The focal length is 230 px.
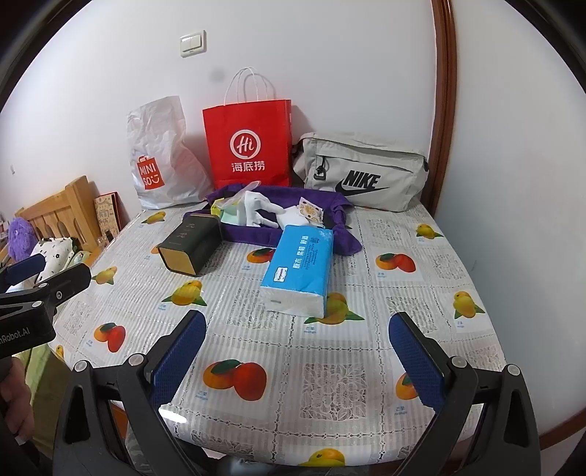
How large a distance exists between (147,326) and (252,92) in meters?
0.674

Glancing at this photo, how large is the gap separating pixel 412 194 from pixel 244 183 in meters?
0.489

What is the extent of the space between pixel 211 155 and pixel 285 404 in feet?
2.054

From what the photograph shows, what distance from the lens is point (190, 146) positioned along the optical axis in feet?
2.163

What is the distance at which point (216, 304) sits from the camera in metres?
0.343

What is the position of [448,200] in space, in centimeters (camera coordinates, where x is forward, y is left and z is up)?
(63.1, -51.3, 16.5)

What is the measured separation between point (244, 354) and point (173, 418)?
0.138m

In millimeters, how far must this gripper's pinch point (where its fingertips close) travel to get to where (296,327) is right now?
197

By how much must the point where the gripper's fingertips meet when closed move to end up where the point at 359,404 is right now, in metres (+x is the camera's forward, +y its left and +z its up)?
(0.086, -0.072, -0.149)

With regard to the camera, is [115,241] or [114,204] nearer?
[115,241]

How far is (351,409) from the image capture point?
0.692 feet

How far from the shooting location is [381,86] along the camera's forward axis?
0.536m

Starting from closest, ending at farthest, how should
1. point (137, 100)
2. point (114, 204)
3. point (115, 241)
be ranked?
point (115, 241), point (137, 100), point (114, 204)

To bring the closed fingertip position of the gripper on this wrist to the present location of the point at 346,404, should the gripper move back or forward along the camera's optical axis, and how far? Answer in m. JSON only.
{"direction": "forward", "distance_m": 0.088}

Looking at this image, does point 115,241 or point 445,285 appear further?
point 115,241

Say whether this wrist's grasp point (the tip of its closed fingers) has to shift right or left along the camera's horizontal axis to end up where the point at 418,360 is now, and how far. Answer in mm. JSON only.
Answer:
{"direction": "right", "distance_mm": 49}

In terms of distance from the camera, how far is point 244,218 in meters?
0.486

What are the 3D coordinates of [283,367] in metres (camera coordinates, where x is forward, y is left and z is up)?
(0.262, 0.019, -0.152)

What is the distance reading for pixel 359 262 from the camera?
41.8 cm

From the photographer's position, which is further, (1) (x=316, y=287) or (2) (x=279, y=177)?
(2) (x=279, y=177)

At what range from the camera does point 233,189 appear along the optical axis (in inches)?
24.43

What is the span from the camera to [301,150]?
2.011 feet

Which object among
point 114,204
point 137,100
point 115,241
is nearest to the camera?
point 115,241

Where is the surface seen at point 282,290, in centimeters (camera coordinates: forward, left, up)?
(29.8, 2.0, -5.5)

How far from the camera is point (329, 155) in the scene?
1.783 feet

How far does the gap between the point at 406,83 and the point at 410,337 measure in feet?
2.552

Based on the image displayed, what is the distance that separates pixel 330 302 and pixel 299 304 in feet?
0.204
